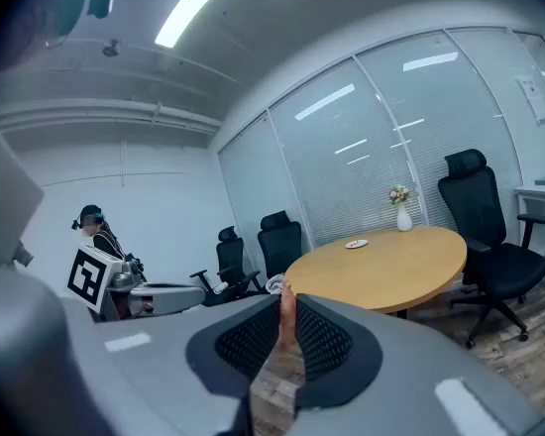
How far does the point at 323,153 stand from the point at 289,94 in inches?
32.31

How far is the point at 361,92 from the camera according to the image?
95.6cm

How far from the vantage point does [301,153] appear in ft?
4.69

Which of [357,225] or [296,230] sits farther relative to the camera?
[296,230]

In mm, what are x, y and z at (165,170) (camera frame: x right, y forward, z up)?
(-1505, 1853, 658)

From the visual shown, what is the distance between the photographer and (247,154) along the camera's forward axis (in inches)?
73.71

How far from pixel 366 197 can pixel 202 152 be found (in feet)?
7.98

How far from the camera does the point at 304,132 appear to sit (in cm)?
136.8

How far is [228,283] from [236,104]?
2441 mm

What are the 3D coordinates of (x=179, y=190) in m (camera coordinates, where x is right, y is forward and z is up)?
(-1.289, 1.918, 0.378)

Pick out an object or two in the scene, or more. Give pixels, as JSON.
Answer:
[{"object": "slim pink shrimp", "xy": [286, 317]}]

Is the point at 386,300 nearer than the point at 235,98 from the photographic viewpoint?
Yes

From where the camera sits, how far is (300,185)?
1497 mm

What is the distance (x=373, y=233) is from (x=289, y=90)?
5.494ft

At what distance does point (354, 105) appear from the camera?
102.3 cm

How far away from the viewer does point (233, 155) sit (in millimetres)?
2041

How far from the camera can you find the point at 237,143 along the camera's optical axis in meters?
1.96

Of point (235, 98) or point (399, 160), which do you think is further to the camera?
point (235, 98)
